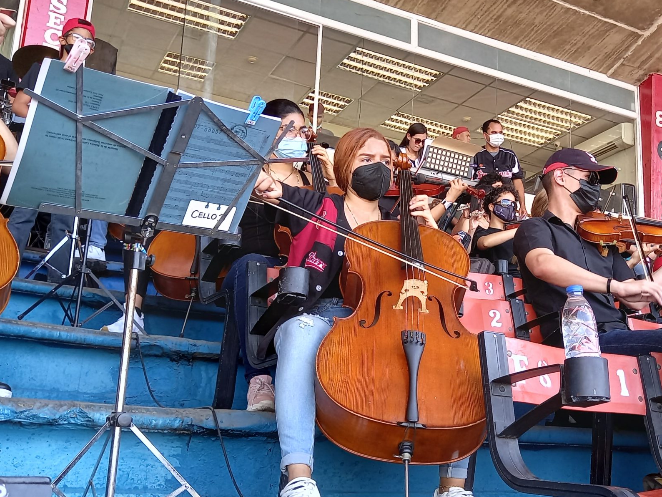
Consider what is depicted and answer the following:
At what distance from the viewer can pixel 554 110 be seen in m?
8.40

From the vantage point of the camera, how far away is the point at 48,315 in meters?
3.38

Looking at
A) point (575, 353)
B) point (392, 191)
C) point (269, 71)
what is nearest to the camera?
point (575, 353)

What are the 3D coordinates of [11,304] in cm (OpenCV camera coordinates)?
(-136, 24, 328)

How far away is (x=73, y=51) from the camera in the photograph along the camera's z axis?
67.1 inches

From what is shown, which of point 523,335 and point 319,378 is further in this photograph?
point 523,335

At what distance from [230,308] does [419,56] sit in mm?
5526

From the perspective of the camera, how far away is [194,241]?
3.68m

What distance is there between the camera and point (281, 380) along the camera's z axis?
2.09 meters

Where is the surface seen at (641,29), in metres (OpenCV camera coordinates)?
(3.28, -2.32, 7.58)

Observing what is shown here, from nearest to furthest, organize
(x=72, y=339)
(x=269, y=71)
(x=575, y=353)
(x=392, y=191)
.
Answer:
(x=575, y=353), (x=72, y=339), (x=392, y=191), (x=269, y=71)

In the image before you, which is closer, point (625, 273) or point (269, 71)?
point (625, 273)

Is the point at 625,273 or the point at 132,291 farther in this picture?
the point at 625,273

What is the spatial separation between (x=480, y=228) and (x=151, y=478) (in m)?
2.80

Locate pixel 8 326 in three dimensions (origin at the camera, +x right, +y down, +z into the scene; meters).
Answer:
(-1.07, 0.26, 2.56)

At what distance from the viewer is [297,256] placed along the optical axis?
256 centimetres

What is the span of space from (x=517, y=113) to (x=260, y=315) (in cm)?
664

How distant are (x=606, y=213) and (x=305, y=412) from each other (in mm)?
2079

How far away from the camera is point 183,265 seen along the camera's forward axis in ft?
11.9

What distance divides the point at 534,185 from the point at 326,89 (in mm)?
2994

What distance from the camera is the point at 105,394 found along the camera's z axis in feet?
8.70

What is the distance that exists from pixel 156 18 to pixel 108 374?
16.0 feet

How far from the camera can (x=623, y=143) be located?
847 centimetres
